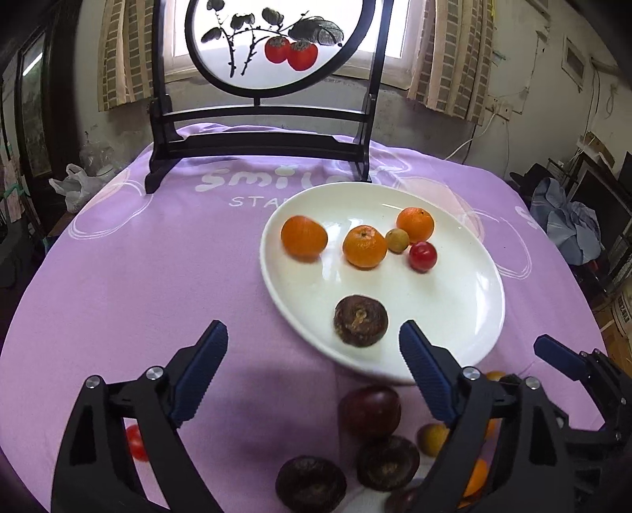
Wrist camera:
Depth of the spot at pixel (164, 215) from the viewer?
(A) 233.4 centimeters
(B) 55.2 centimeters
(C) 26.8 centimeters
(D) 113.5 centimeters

(C) 26.8 centimeters

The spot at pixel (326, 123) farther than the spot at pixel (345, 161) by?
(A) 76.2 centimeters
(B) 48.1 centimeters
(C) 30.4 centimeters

(B) 48.1 centimeters

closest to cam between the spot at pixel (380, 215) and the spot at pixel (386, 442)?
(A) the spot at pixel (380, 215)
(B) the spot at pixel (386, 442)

(B) the spot at pixel (386, 442)

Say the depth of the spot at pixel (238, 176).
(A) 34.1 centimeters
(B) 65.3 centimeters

(A) 34.1 centimeters

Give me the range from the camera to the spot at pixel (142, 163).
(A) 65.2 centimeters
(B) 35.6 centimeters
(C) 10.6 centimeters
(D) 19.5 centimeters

(B) 35.6 centimeters

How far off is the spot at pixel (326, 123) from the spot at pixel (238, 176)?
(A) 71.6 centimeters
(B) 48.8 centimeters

(A) 71.6 centimeters

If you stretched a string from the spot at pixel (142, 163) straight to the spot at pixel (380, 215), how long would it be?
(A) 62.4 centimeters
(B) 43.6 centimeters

(B) 43.6 centimeters

